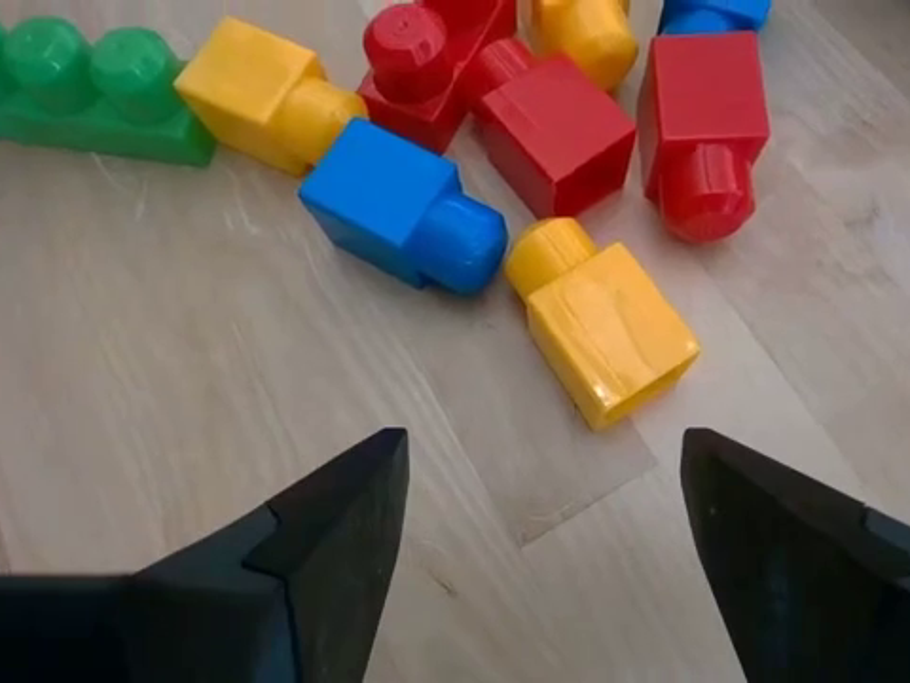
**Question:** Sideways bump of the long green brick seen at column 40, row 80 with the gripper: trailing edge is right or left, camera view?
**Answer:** Right.

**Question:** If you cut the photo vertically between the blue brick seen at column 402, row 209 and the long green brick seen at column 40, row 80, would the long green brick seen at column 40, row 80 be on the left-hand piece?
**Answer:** Yes.

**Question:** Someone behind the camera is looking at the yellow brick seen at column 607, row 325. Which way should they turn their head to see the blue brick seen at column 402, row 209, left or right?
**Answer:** Left.

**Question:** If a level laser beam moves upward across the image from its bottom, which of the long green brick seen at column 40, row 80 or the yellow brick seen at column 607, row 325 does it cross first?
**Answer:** The yellow brick.

